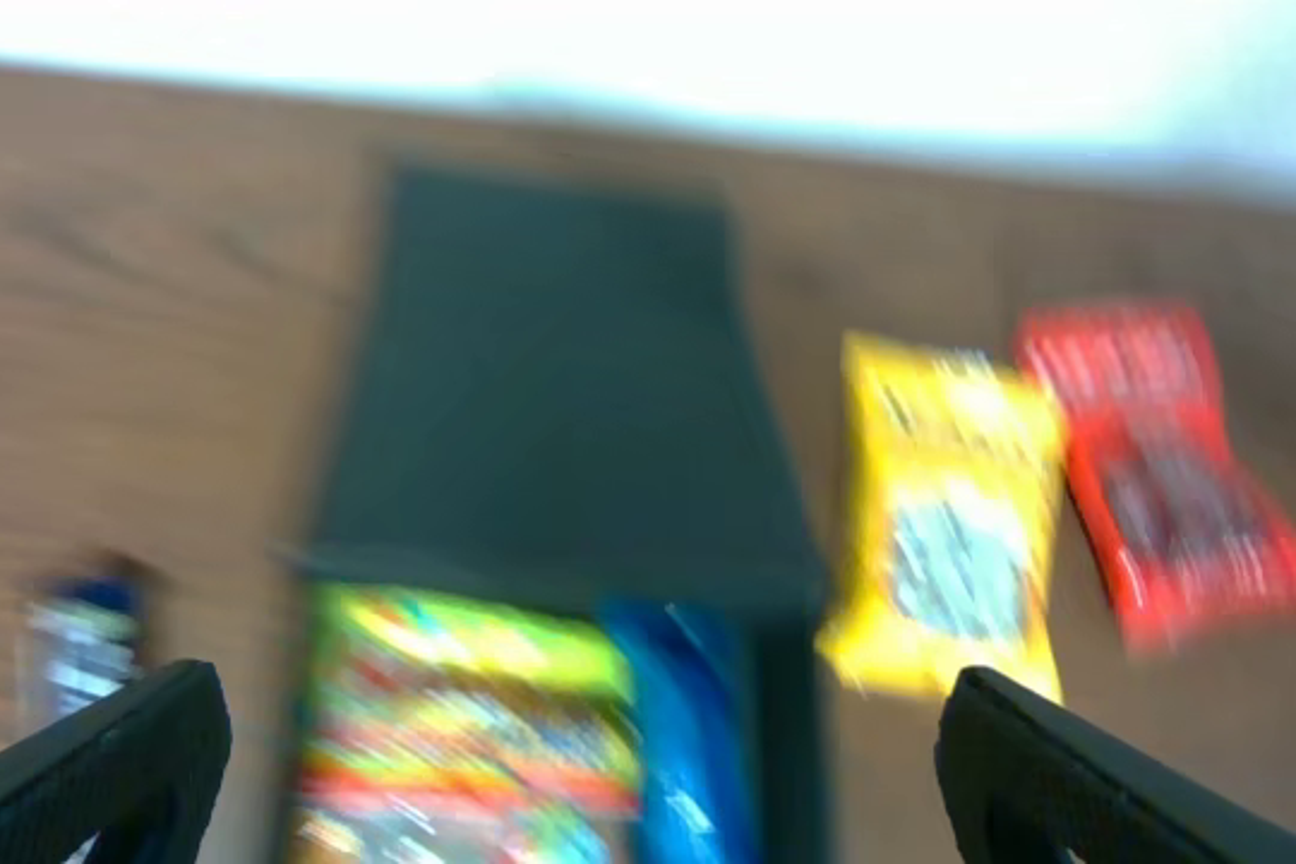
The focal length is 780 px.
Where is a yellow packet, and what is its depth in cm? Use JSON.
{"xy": [958, 430], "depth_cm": 39.3}
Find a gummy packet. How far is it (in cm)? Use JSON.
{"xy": [1203, 553], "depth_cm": 38.1}
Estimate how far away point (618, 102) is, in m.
0.461
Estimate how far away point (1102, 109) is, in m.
0.484
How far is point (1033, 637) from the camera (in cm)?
36.0
